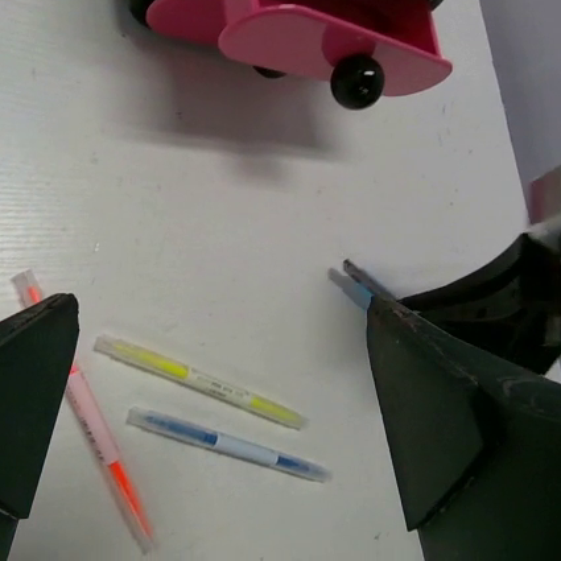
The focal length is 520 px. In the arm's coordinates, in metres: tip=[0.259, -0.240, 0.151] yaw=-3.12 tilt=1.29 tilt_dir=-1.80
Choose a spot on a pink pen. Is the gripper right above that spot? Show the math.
Pink pen: at (79, 395)
Spot straight below the gripper: (41, 348)
Error right in the image ≈ 0.021 m
Error up in the image ≈ -0.020 m
Image right, in the arm's axes = (cos(yaw), sin(yaw)) = (cos(-3.12), sin(-3.12)) = (-1.000, -0.022)
Image up, in the arm's axes = (-sin(yaw), cos(yaw)) = (0.022, -1.000)
Move = error right × image right + error up × image up = 0.021 × (-1.000, -0.022) + (-0.020) × (0.022, -1.000) = (-0.021, 0.020) m
New position = tip + move = (0.259, -0.240) + (-0.021, 0.020) = (0.238, -0.220) m
Length of the move = √((-0.021)² + 0.020²) = 0.029 m
Lined up (within 0.02 m)? 0.029 ≥ 0.02, so no
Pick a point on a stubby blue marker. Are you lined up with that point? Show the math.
Stubby blue marker: at (159, 423)
Spot straight below the gripper: (41, 348)
Error right in the image ≈ 0.066 m
Error up in the image ≈ -0.033 m
Image right, in the arm's axes = (cos(yaw), sin(yaw)) = (cos(-3.12), sin(-3.12)) = (-1.000, -0.022)
Image up, in the arm's axes = (-sin(yaw), cos(yaw)) = (0.022, -1.000)
Move = error right × image right + error up × image up = 0.066 × (-1.000, -0.022) + (-0.033) × (0.022, -1.000) = (-0.067, 0.032) m
New position = tip + move = (0.259, -0.240) + (-0.067, 0.032) = (0.192, -0.208) m
Length of the move = √((-0.067)² + 0.032²) = 0.074 m
Lined up (within 0.02 m)? 0.074 ≥ 0.02, so no
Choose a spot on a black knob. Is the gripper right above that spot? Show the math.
Black knob: at (358, 79)
Spot straight below the gripper: (41, 348)
Error right in the image ≈ 0.116 m
Error up in the image ≈ 0.147 m
Image right, in the arm's axes = (cos(yaw), sin(yaw)) = (cos(-3.12), sin(-3.12)) = (-1.000, -0.022)
Image up, in the arm's axes = (-sin(yaw), cos(yaw)) = (0.022, -1.000)
Move = error right × image right + error up × image up = 0.116 × (-1.000, -0.022) + 0.147 × (0.022, -1.000) = (-0.113, -0.150) m
New position = tip + move = (0.259, -0.240) + (-0.113, -0.150) = (0.146, -0.390) m
Length of the move = √((-0.113)² + (-0.150)²) = 0.188 m
Lined up (within 0.02 m)? 0.188 ≥ 0.02, so no
